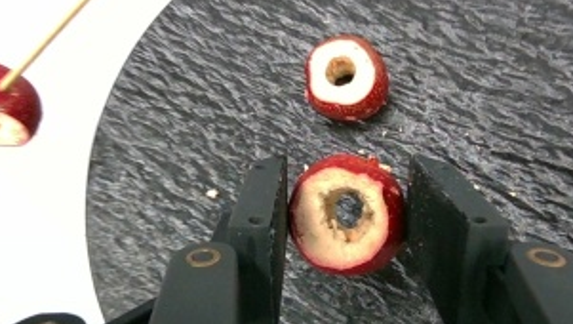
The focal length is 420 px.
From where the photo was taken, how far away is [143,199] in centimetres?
17.7

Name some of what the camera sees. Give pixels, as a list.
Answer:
- slice [347,214]

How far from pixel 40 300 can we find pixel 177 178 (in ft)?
0.325

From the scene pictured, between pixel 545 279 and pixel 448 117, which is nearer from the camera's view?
pixel 545 279

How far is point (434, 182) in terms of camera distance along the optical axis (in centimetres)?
8.5

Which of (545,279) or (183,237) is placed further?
(183,237)

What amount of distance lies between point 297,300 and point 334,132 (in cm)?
6.5

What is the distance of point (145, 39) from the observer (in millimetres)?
182

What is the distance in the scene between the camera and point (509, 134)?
0.135 m

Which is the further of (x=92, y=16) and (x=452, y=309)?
(x=92, y=16)

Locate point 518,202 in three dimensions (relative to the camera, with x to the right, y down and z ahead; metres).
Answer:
(0.076, 0.013, 0.131)

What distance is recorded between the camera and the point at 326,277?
0.152m

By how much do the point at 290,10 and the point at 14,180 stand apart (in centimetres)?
17.1

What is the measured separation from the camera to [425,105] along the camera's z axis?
14.9 cm

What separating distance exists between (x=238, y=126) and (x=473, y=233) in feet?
0.393

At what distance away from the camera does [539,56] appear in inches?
5.20

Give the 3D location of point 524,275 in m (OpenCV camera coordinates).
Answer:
(0.036, 0.017, 0.060)

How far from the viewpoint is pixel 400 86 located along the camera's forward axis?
0.153 meters
